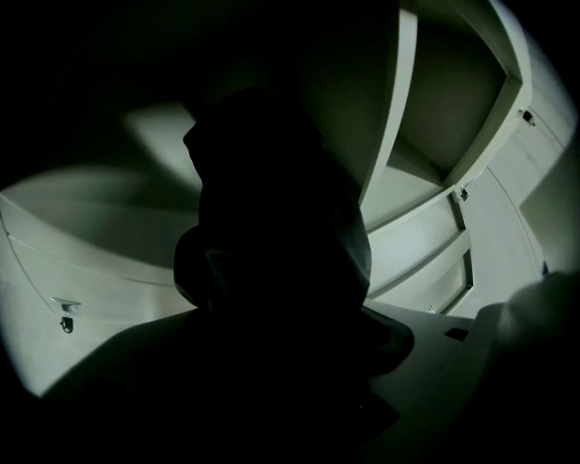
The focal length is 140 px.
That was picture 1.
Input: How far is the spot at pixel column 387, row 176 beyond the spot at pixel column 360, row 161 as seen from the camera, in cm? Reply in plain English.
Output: The spot at pixel column 387, row 176 sits 6.0 cm further back.
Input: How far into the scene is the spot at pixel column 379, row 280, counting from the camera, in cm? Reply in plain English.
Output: Its depth is about 18.2 cm.
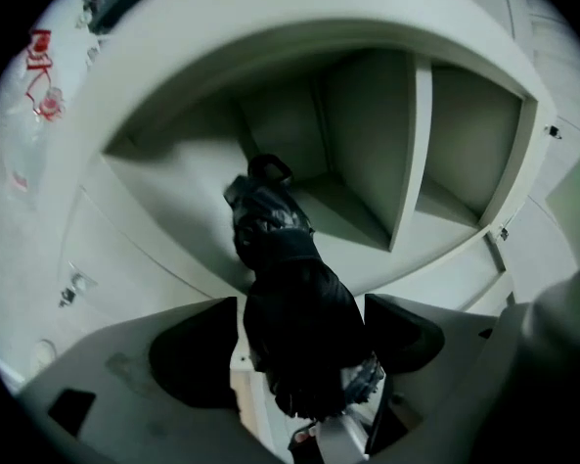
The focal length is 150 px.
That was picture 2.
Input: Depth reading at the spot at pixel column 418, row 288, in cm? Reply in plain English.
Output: The spot at pixel column 418, row 288 sits about 16.8 cm away.
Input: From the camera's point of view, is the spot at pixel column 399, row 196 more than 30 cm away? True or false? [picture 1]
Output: false
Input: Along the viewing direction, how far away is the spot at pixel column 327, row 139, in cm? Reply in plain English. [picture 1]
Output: I'd estimate 22.3 cm.
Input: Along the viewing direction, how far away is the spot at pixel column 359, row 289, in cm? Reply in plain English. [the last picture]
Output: The camera is 20.1 cm from the spot at pixel column 359, row 289.
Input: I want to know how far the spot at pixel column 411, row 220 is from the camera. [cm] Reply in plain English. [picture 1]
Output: That's 18.6 cm.
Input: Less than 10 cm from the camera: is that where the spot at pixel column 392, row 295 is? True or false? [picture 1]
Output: false
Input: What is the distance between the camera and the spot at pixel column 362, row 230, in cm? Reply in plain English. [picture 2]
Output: I'd estimate 27.1 cm.
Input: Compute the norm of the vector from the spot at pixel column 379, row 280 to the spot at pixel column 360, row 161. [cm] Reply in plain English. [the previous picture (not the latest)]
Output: 17.7 cm or so.
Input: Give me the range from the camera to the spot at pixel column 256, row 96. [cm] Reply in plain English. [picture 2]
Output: It's roughly 28.2 cm from the lens.
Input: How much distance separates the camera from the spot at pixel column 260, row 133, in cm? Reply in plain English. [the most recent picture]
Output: 35.3 cm, roughly.
